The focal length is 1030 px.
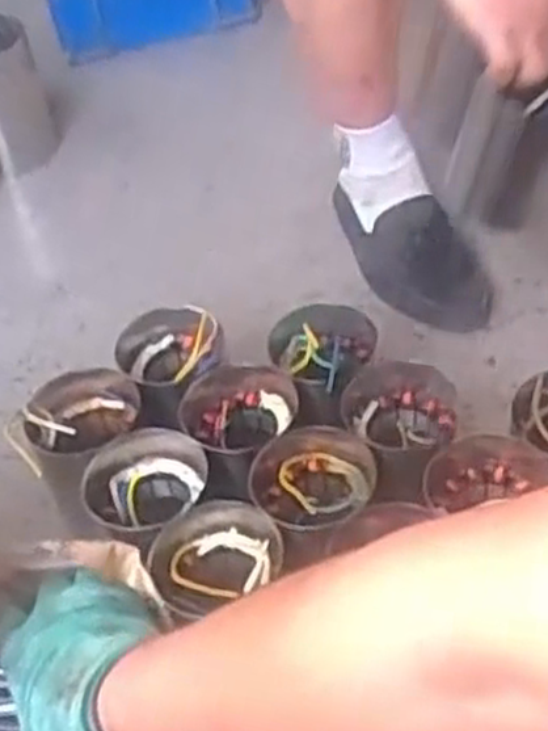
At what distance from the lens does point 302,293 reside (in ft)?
3.639

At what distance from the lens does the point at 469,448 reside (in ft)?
2.574

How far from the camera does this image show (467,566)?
395mm

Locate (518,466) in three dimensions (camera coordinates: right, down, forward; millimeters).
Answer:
(184, 75, 767)

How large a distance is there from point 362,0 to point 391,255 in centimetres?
26.2

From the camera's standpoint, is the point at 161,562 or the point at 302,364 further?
the point at 302,364

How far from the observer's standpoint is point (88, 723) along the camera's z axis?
585 millimetres

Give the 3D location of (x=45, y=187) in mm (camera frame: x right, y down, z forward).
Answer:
(-293, -231, 1348)

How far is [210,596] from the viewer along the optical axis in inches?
28.05

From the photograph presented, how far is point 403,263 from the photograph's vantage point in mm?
1041

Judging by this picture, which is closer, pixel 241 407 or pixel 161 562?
pixel 161 562

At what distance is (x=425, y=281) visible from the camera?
1.030 m

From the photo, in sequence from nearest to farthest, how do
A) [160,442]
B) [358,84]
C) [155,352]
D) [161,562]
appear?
[161,562] → [160,442] → [155,352] → [358,84]

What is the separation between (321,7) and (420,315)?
1.028 ft

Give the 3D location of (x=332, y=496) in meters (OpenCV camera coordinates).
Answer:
(0.045, 0.099, 0.784)

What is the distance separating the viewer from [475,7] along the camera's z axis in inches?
27.74

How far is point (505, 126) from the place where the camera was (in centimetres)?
75.7

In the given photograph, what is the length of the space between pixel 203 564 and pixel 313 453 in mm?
118

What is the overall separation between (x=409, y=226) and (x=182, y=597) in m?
0.480

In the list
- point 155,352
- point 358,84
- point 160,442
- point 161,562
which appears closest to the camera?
point 161,562

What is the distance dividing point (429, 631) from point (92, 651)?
27.7 cm

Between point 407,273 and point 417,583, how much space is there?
0.660 m

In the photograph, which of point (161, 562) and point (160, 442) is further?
point (160, 442)
